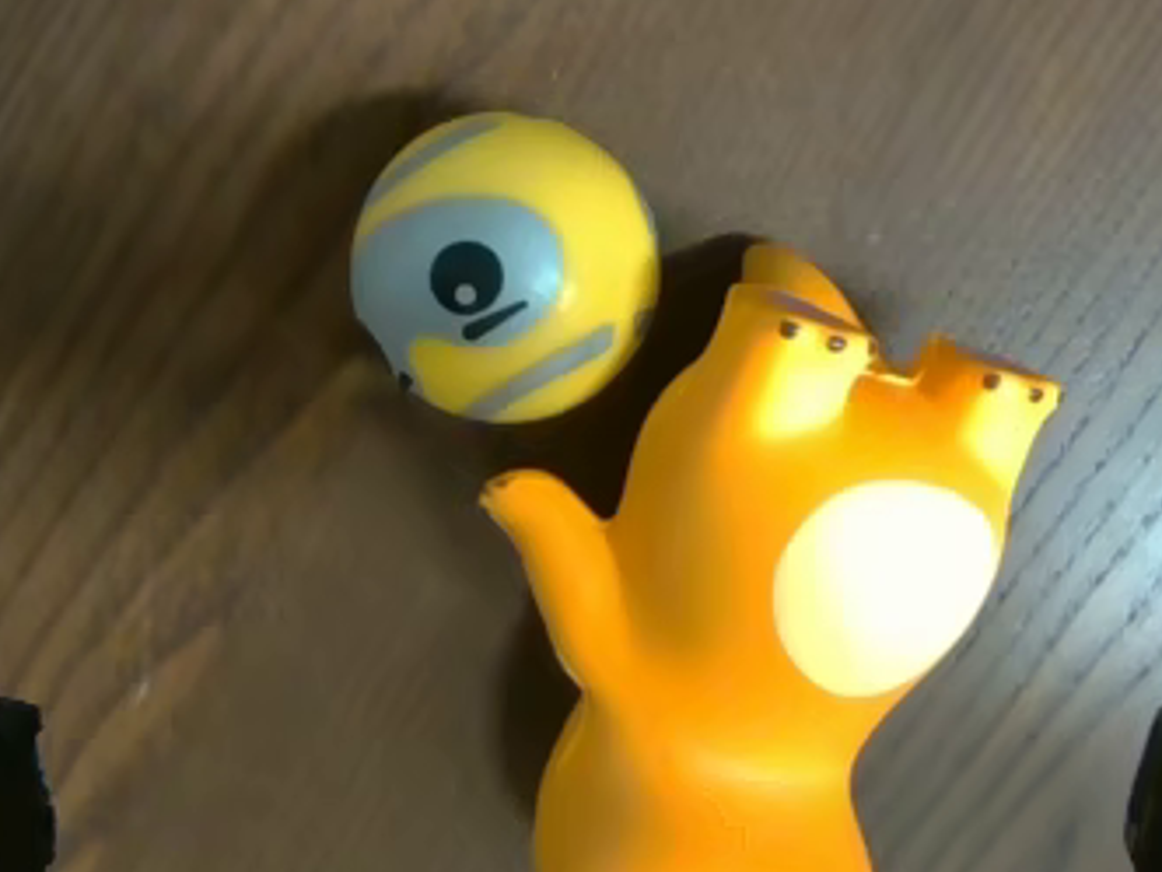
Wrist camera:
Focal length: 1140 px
1. Would you mind estimating how wide the ball is, in millimetres? Roughly is fine. Return JSON.
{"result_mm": 55}
2. What is the Euclidean distance between the orange toy at pixel 754,607 and the ball at pixel 505,236, in millimetres? Roughly is fine. Return JSON.
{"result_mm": 74}
